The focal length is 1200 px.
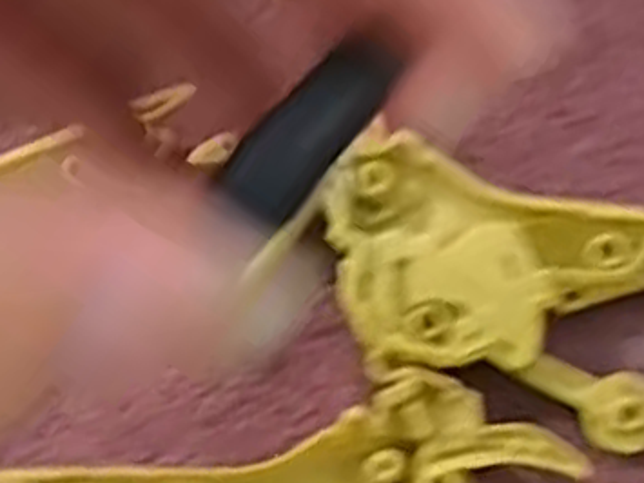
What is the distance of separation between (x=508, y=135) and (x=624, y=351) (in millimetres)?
50

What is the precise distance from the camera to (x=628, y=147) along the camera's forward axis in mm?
239

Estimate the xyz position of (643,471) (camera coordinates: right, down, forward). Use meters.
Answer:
(0.060, 0.043, 0.220)

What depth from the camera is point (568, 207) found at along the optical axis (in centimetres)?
22.7

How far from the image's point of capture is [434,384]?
0.725ft

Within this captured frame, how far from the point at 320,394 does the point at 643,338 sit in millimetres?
64

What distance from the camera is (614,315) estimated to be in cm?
22.8

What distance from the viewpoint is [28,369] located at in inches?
3.66

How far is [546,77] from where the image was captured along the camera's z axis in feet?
0.806

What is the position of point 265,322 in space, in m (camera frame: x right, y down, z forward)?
(-0.004, 0.007, 0.099)

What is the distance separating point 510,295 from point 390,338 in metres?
0.024

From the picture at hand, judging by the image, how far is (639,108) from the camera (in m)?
0.239

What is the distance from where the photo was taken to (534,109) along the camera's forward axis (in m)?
0.244

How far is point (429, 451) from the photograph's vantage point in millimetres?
220

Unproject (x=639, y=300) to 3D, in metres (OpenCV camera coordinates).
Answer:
(0.061, 0.011, 0.227)

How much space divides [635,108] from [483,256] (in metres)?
0.046

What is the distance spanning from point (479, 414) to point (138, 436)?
6.9 cm
